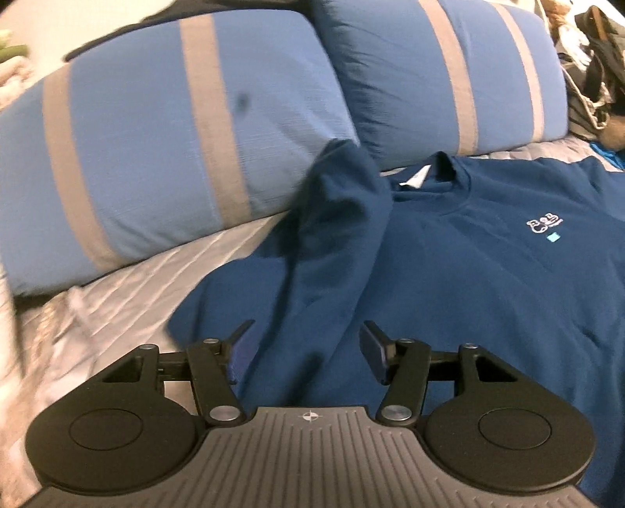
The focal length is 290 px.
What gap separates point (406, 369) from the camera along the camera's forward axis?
7.8cm

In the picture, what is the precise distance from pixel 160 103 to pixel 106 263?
0.228m

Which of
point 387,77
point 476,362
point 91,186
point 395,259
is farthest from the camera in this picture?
point 387,77

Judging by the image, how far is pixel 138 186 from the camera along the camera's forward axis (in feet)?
1.005

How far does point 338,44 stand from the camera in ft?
1.094

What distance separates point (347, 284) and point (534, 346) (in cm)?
15.7

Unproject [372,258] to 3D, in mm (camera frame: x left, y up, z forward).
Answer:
(-54, 2, 247)

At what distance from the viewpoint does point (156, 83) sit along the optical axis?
0.275m

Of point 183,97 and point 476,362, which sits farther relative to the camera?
point 183,97

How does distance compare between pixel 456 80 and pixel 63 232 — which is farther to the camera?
pixel 456 80

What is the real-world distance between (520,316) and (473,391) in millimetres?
172

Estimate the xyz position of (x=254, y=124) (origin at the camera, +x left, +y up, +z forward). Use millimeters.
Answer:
(68, 169, 327)

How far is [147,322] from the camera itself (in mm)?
279

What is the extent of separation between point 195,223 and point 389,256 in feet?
0.834

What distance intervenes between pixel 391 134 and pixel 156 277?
0.381 metres

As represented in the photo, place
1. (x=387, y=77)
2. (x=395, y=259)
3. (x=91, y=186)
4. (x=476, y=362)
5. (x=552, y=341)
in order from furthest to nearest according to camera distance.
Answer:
(x=387, y=77) → (x=91, y=186) → (x=395, y=259) → (x=552, y=341) → (x=476, y=362)

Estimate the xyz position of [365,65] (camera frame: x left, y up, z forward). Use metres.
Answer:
(-0.079, 0.278, 0.339)

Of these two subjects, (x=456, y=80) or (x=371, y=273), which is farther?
(x=456, y=80)

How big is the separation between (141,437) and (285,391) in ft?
0.456

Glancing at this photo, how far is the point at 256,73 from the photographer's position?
1.020 ft

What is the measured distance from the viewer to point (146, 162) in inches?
11.80

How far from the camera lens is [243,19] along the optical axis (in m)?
0.293

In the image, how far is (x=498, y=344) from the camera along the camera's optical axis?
0.169 meters
